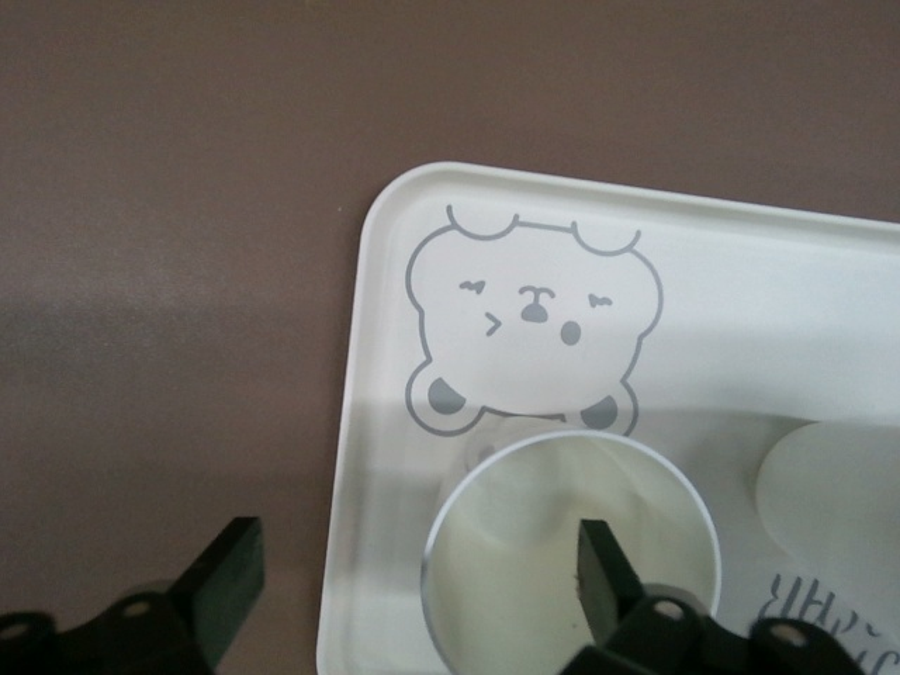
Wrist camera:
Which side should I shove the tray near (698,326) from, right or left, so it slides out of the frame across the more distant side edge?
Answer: Right
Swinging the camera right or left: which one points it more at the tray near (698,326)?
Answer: Right
